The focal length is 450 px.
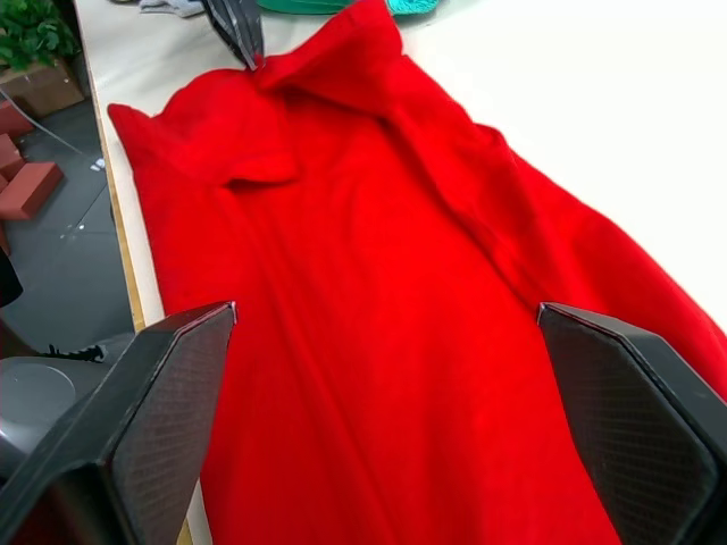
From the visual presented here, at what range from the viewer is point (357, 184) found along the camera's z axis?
252 mm

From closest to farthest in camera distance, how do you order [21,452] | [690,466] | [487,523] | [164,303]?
[690,466] → [487,523] → [164,303] → [21,452]

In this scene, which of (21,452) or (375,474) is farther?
(21,452)

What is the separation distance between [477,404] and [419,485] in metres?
0.037

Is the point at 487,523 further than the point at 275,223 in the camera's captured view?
No

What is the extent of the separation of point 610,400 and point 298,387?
0.128m

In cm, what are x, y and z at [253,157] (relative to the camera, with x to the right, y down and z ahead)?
(-6.5, -6.6, 26.2)

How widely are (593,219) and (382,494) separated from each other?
0.515 ft

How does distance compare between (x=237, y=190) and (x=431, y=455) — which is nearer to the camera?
(x=431, y=455)

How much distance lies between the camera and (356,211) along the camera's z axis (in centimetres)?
23.9

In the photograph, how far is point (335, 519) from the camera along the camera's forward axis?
0.149 m

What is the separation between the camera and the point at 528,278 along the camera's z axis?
0.656ft

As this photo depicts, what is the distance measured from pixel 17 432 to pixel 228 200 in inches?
8.11

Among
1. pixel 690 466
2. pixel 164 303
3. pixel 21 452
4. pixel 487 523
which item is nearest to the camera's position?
pixel 690 466

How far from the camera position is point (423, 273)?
210 mm

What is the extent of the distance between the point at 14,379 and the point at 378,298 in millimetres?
280

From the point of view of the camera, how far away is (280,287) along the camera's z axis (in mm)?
209

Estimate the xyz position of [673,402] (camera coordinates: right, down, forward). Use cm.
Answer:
(4.2, 1.8, 6.0)

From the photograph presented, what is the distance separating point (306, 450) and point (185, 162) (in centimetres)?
17.9

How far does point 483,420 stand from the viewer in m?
0.164

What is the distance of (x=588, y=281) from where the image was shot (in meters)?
0.196

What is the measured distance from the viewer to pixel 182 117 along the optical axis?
288 mm

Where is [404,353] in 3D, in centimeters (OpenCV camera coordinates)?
(1.7, 3.5, 18.4)
